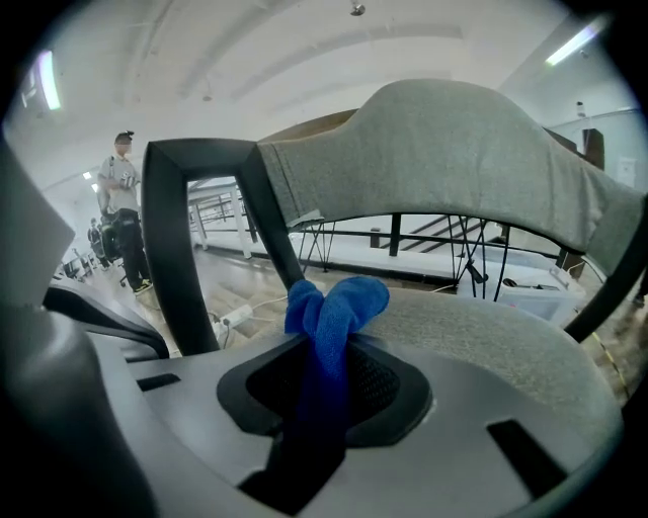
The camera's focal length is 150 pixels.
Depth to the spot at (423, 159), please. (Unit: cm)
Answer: 19.3
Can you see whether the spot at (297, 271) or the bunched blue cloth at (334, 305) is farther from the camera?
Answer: spot at (297, 271)
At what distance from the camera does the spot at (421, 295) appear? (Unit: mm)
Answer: 176
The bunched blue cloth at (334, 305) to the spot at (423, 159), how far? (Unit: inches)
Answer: 10.1
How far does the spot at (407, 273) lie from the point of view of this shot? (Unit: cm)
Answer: 86.8
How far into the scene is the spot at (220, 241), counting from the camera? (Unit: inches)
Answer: 71.6
